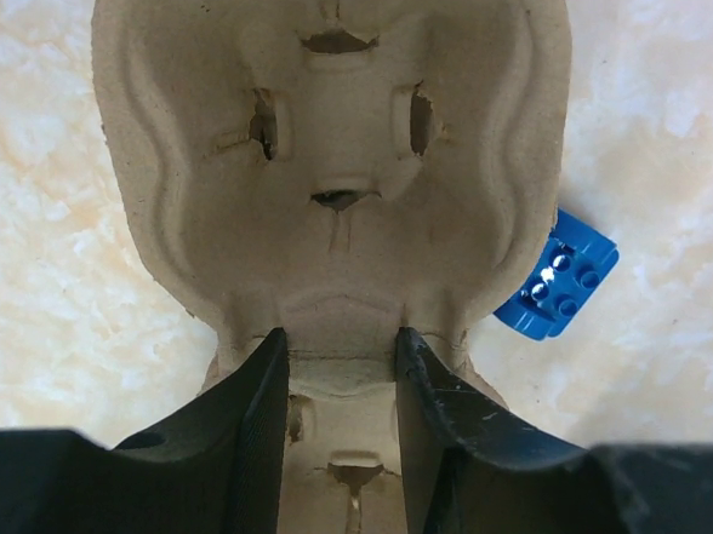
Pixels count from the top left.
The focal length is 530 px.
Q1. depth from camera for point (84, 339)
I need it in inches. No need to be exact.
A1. approx. 11 in

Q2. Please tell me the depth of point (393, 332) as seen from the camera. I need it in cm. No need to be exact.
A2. approx. 14 cm

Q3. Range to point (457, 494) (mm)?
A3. approx. 63 mm

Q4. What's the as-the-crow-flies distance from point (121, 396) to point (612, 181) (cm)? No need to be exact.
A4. approx. 28 cm

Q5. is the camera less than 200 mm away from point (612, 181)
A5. no

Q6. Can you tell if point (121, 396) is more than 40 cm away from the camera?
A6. no

